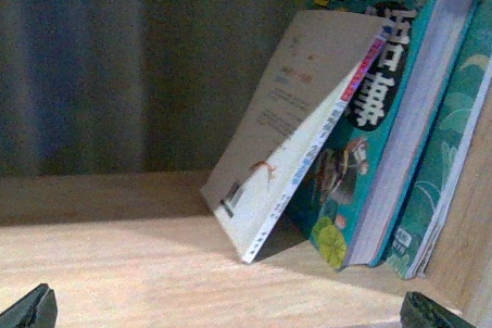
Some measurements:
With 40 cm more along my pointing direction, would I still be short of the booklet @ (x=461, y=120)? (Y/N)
N
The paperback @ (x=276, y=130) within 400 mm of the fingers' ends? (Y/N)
Y
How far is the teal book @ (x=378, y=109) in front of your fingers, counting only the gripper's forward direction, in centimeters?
The fingertips would draw even with the teal book @ (x=378, y=109) after a forward move of 23.0 cm.
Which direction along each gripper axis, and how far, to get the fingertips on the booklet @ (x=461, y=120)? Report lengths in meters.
The fingertips will meet the booklet @ (x=461, y=120) after a gripper-frame move of 0.176 m to the right, 0.021 m down and 0.206 m forward.
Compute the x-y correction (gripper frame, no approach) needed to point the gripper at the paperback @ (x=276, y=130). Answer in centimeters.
The alignment correction needed for the paperback @ (x=276, y=130) in the tool frame is 6.8 cm to the right and 5.8 cm down.
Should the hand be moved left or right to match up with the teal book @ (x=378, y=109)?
From the hand's current position, the teal book @ (x=378, y=109) is to the right.
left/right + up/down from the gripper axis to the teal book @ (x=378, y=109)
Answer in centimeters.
In the gripper's own frame, pointing the fingers straight at the teal book @ (x=378, y=109) calls for a shift of 12.9 cm to the right and 2.1 cm down.
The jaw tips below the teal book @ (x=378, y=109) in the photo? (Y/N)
Y.
